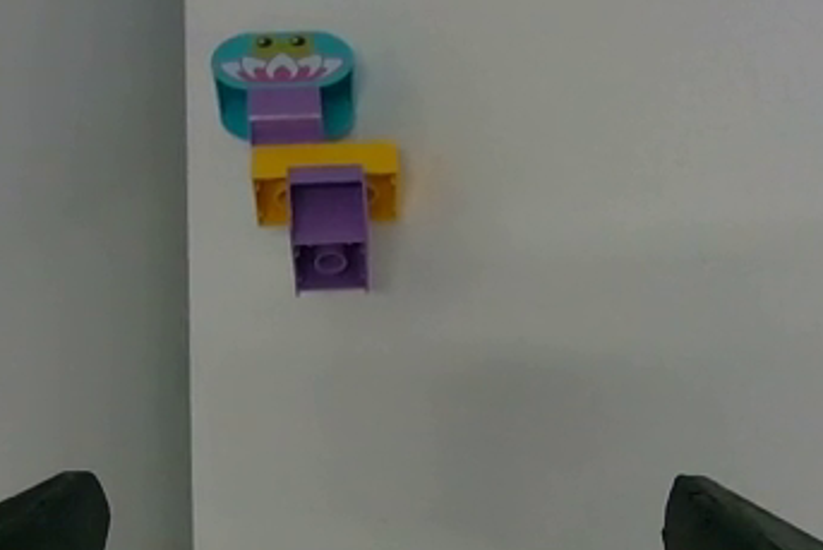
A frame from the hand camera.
the yellow lego at (375, 157) forward distance from tips along the gripper's axis ... 25 cm.
the yellow lego at (375, 157) L/R of the fingertips ... Left.
